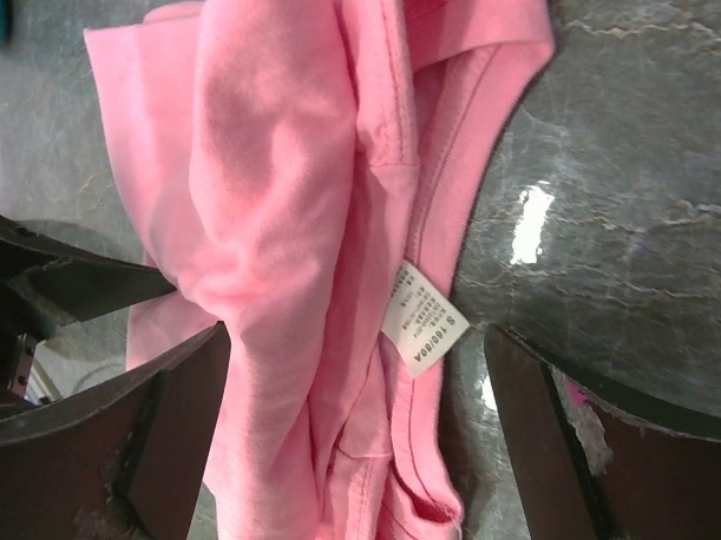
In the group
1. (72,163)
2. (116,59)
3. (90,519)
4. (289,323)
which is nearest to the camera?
(90,519)

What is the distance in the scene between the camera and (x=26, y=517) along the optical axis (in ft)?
0.202

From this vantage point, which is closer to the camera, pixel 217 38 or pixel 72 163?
pixel 217 38

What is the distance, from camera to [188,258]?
194 millimetres

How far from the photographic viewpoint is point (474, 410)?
0.532ft

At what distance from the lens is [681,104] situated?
0.111 m

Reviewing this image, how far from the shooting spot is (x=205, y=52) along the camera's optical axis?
5.55 inches

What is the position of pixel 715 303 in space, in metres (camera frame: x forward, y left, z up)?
(0.112, -0.087, -0.008)

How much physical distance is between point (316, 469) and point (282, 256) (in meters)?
0.097

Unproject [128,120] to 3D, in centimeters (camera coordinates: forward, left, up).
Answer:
(23.9, 12.1, 7.7)

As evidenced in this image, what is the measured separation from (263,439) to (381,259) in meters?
0.077

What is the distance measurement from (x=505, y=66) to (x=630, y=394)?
9.7cm

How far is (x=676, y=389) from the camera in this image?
119 millimetres

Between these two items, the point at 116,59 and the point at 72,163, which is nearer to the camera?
the point at 116,59

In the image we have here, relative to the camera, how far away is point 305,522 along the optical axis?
19.0 cm

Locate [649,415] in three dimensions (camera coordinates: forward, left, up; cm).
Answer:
(7.8, -5.0, -2.5)

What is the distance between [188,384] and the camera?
0.377 feet

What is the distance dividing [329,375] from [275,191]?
78 mm

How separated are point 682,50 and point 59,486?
0.154 meters

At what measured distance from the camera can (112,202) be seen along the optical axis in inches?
14.25

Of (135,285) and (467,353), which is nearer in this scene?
(467,353)

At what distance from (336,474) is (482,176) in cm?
13.1

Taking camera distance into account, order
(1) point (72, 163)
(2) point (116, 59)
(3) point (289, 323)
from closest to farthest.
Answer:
(3) point (289, 323) → (2) point (116, 59) → (1) point (72, 163)
